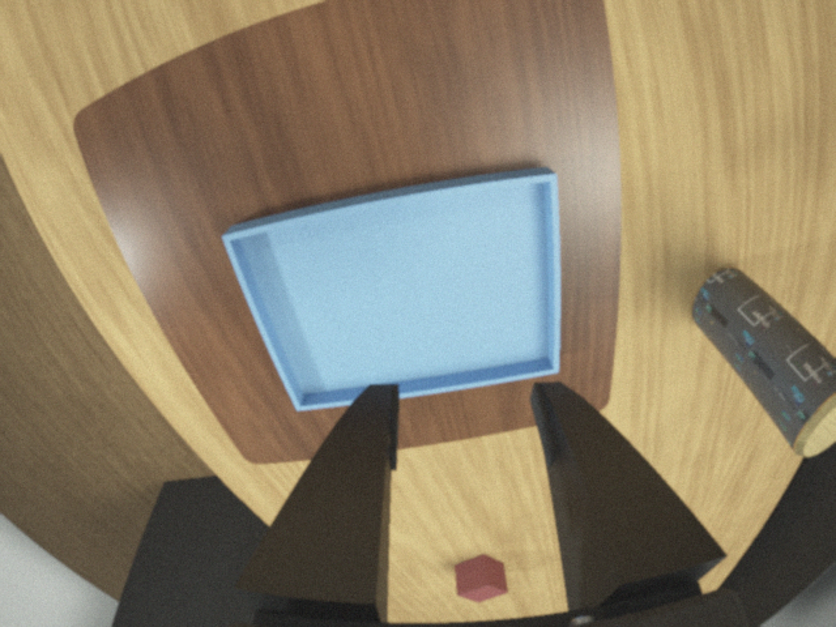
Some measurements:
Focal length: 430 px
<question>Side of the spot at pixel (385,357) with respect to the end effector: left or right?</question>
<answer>Left, I think.</answer>
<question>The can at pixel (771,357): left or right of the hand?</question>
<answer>Right for the can at pixel (771,357).</answer>
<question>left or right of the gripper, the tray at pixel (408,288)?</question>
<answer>Left!</answer>
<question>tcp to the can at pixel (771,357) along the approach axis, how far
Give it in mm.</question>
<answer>Looks like 31 mm.</answer>
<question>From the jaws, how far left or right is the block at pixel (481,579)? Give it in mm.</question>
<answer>For the block at pixel (481,579): 54 mm right.</answer>
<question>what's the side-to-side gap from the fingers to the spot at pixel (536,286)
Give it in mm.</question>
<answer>Roughly 54 mm right for the spot at pixel (536,286).</answer>
